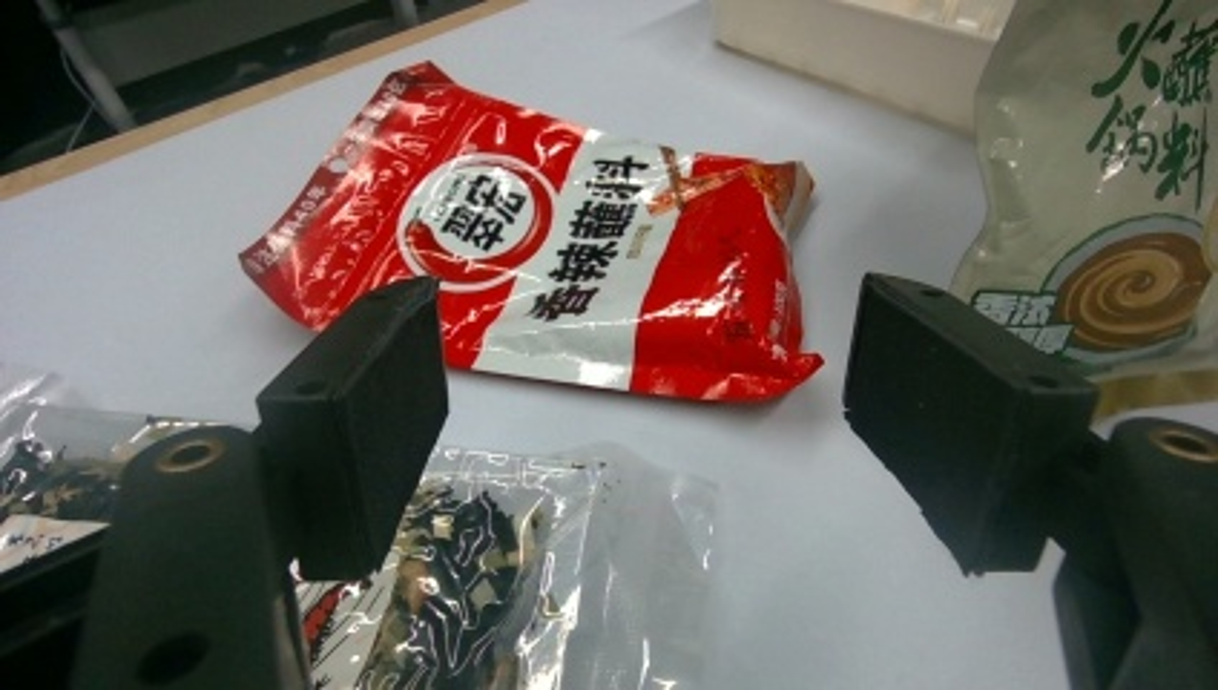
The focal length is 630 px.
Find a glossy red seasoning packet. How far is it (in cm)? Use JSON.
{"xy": [547, 245], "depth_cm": 27.0}
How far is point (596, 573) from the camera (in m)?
0.171
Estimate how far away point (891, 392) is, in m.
0.096
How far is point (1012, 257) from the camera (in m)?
0.194
